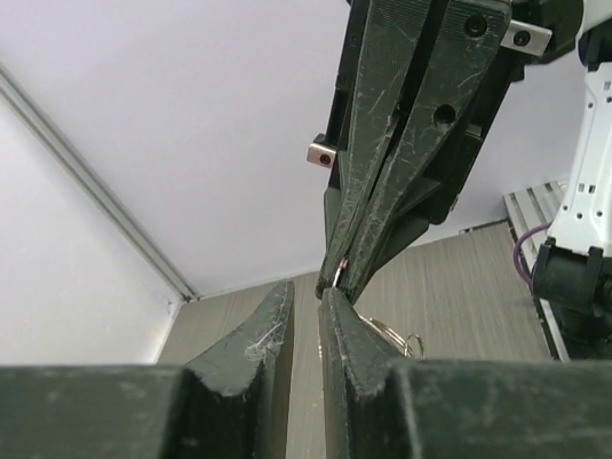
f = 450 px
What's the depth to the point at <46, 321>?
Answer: The point at <46, 321> has a depth from the camera of 0.736 m.
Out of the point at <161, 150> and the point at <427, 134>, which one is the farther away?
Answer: Measured from the camera, the farther of the point at <161, 150> and the point at <427, 134> is the point at <161, 150>.
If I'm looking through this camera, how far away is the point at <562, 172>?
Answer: The point at <562, 172> is at a depth of 0.754 m.
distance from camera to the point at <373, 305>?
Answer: The z-distance from the camera to the point at <373, 305> is 0.749 m.
